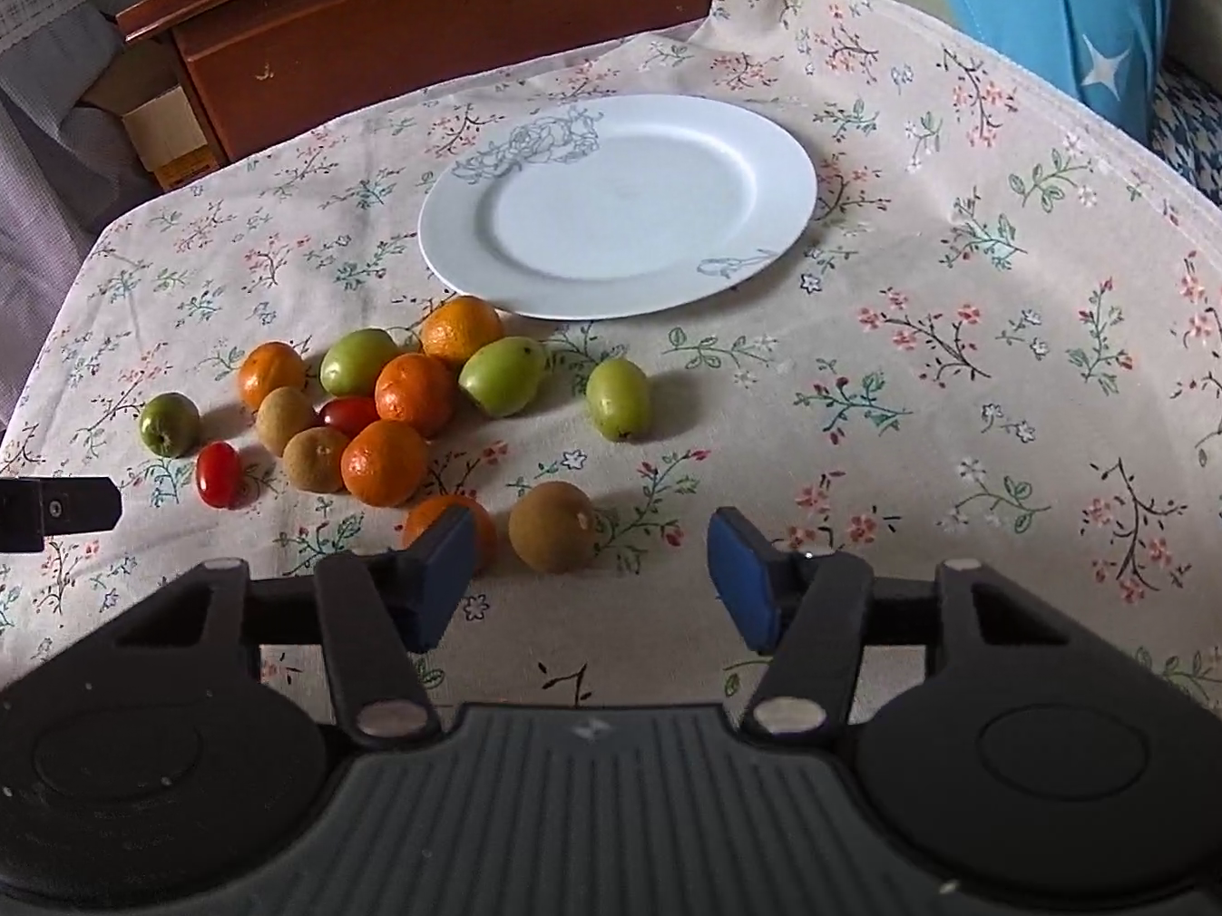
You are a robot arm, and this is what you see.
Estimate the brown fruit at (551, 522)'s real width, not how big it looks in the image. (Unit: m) 0.027 metres
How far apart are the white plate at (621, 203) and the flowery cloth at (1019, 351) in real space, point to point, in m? 0.206 metres
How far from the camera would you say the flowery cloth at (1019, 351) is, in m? 0.235 metres
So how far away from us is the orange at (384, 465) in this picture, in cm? 22.1 centimetres
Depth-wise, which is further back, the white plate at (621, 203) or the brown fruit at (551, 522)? The white plate
